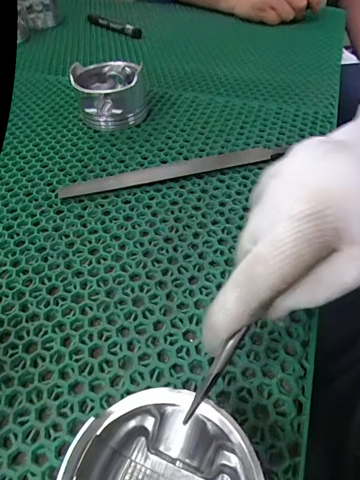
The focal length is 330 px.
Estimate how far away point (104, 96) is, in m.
0.35
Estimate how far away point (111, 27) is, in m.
0.59
